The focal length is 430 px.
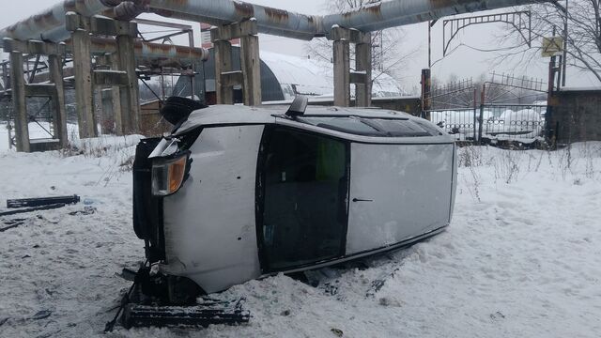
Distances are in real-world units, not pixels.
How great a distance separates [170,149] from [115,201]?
174 inches

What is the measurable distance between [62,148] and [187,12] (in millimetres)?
5274

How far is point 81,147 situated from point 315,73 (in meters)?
23.3

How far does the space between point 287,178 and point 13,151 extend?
55.8ft

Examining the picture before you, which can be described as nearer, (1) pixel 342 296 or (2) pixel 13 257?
(1) pixel 342 296

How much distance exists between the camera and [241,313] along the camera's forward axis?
271cm

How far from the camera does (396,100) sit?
48.8 feet

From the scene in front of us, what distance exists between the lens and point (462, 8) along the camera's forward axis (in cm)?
1079

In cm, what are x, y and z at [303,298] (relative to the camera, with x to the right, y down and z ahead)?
(2, 94, 313)

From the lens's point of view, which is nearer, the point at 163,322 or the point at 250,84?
the point at 163,322

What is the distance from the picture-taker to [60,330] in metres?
2.83

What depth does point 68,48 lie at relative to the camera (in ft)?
54.4

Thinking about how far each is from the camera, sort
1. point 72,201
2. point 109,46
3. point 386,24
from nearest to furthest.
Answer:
point 72,201
point 386,24
point 109,46

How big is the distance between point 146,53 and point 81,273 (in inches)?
559

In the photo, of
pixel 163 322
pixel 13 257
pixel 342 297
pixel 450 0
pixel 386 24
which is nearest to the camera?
pixel 163 322

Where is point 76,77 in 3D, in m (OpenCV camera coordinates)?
(-5.87, -2.40, 11.23)

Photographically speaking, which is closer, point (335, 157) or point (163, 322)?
point (163, 322)

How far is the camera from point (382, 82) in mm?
34594

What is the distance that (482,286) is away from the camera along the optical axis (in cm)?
348

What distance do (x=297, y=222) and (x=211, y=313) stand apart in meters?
0.93

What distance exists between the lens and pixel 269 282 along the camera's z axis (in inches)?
124

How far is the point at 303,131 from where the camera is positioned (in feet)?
10.5

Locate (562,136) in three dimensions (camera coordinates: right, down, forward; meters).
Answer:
(7.55, -0.93, 12.34)
